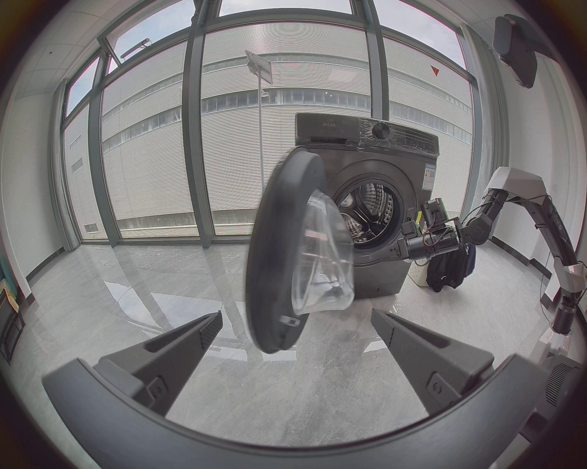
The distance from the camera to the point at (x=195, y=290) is 855 millimetres.
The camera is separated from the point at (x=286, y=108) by 1012 millimetres.
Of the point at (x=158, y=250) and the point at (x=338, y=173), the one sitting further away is the point at (x=158, y=250).
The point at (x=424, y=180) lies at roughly 514 millimetres from the camera.
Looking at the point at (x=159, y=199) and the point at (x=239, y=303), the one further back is the point at (x=159, y=199).
